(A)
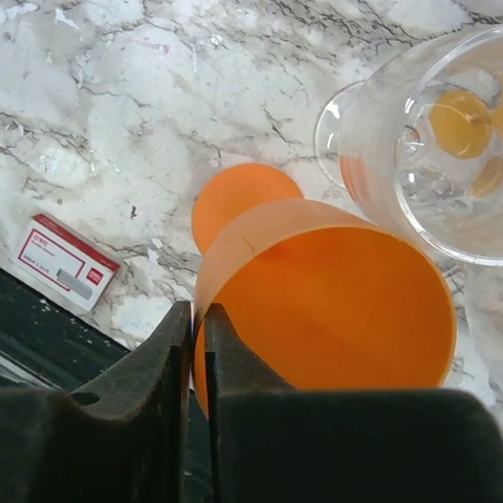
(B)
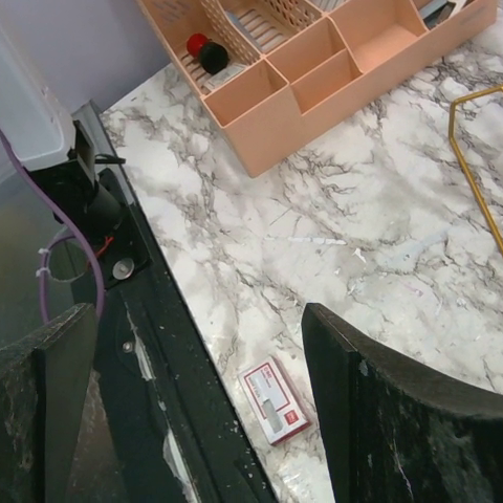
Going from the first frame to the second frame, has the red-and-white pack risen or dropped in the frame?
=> dropped
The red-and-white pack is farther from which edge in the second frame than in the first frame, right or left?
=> left
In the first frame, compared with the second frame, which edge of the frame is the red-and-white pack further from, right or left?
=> right
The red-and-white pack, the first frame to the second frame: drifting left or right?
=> right
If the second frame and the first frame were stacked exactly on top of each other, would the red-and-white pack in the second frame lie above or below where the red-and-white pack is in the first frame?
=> below
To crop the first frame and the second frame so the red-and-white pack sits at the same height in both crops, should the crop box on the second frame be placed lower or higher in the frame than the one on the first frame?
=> lower
